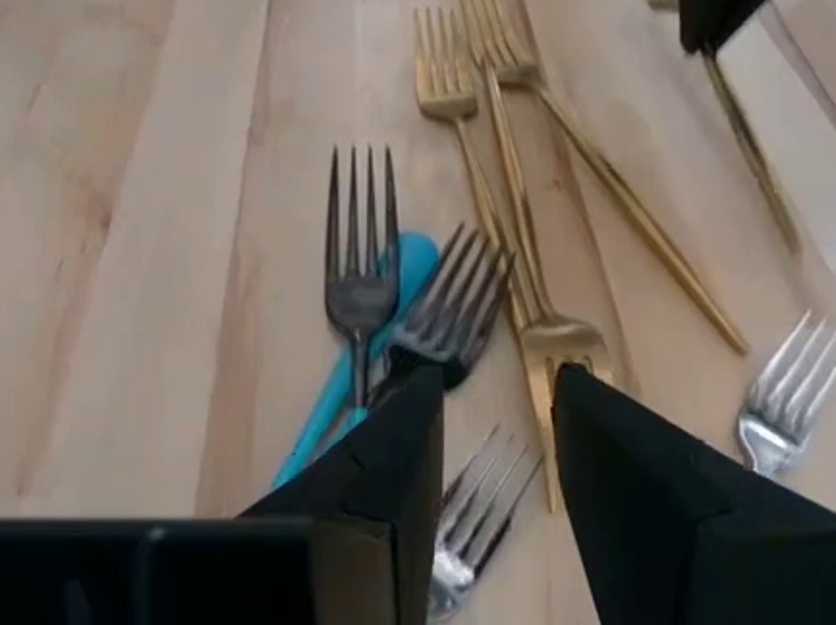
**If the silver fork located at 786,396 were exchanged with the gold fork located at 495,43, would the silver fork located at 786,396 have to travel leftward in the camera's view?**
yes

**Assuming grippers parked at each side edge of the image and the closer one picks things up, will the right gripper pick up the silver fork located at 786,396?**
yes

